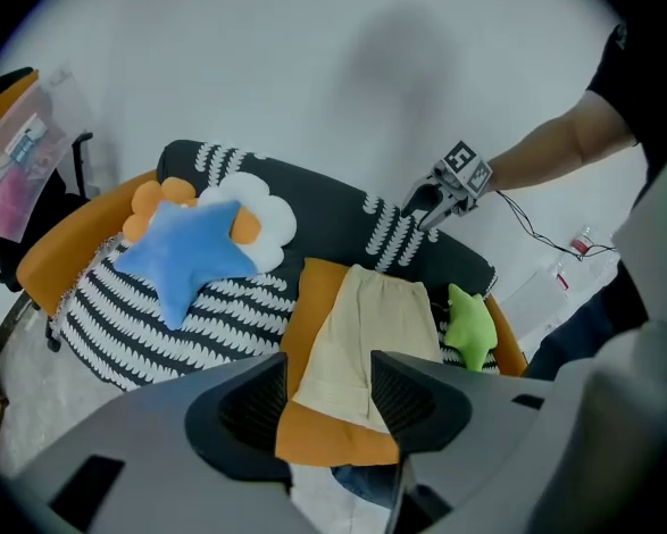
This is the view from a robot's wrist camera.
Order the spot at pixel (366, 407) and the spot at pixel (259, 192) by distance to the camera: which is closest? Answer: the spot at pixel (366, 407)
Give the pixel coordinates of the shorts. Don't guess: give "unknown" if it isn't shown. Answer: (356, 338)
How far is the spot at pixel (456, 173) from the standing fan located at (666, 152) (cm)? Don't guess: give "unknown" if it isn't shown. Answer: unknown
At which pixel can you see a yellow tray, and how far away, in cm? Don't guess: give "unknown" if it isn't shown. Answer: unknown
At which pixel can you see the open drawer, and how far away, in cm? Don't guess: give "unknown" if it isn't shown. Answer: unknown
